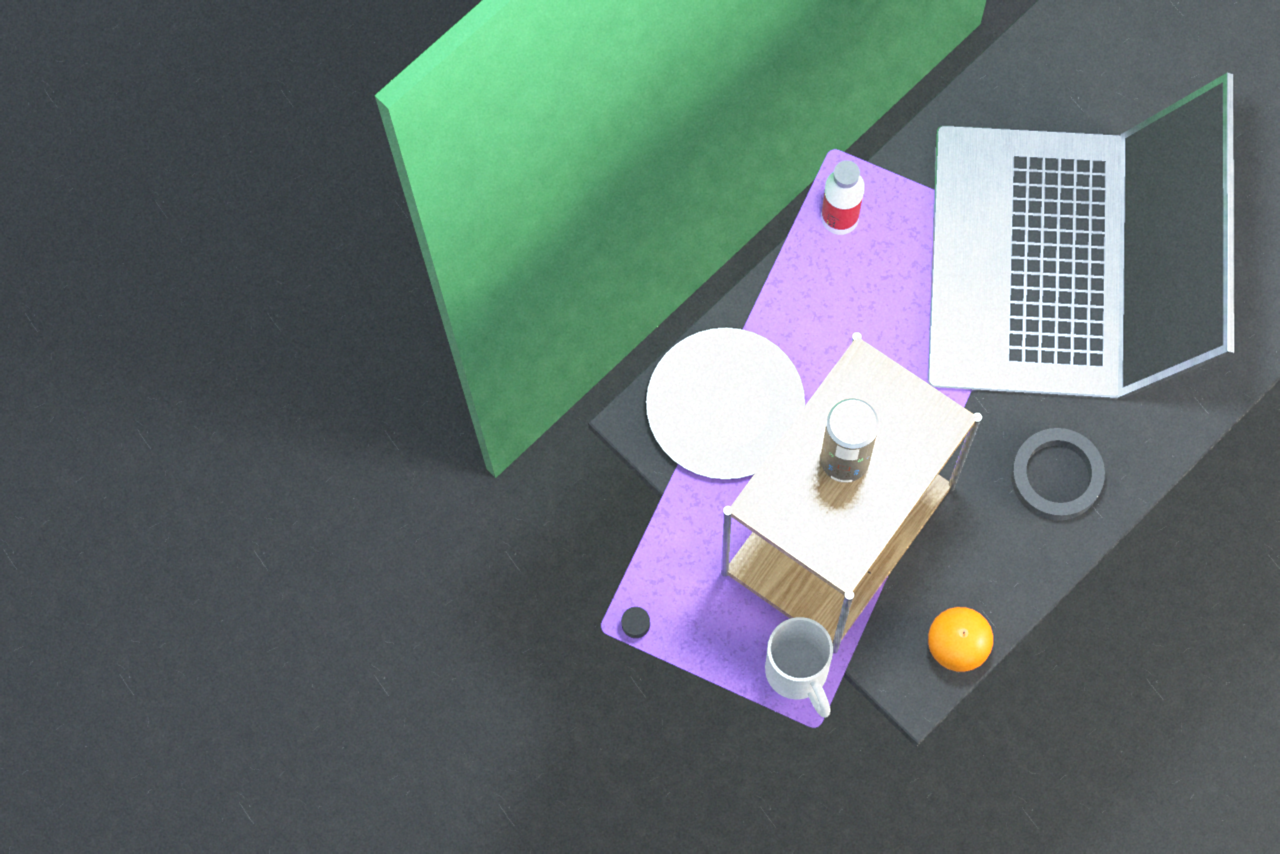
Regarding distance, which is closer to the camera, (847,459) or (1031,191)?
(847,459)

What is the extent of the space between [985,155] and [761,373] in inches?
15.34

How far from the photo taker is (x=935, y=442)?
2552mm

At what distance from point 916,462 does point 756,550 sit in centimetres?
31.0

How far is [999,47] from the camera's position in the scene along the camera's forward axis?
299.1cm

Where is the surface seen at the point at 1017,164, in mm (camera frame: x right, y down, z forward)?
(458, -318, 2930)

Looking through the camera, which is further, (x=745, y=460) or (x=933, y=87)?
(x=933, y=87)

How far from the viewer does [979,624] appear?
2.716 metres

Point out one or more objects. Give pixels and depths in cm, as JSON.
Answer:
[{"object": "plate", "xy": [723, 401], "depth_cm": 285.9}, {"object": "laptop", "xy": [1084, 253], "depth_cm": 289.4}]

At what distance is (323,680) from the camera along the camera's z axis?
11.869 feet

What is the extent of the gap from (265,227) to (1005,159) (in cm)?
137.4

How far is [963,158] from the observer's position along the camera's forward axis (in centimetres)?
293.5

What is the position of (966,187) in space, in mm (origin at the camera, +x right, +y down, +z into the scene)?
(395, -290, 2924)

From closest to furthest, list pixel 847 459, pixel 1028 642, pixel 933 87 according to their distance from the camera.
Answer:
pixel 847 459 → pixel 1028 642 → pixel 933 87

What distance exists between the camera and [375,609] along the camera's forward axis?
3.648 m

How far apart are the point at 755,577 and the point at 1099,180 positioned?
0.648 m

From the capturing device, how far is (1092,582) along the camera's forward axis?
363.6 centimetres

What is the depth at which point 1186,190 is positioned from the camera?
2790 mm
